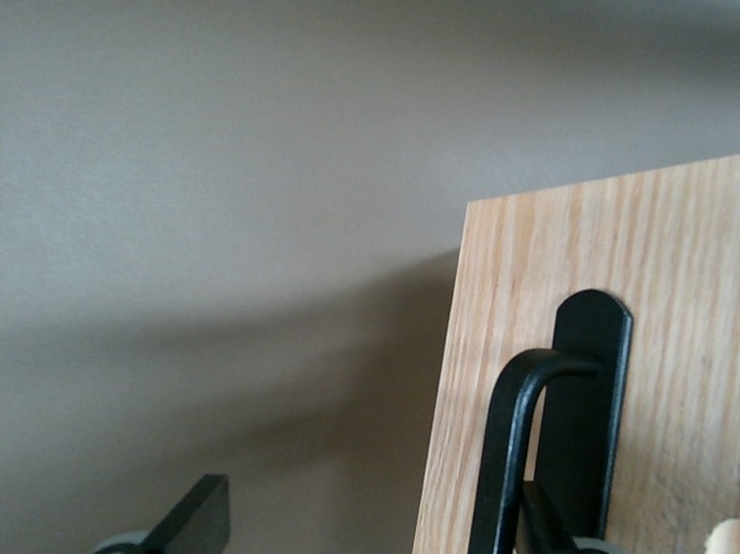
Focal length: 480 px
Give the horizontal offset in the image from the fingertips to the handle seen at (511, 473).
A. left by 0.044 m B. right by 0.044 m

B

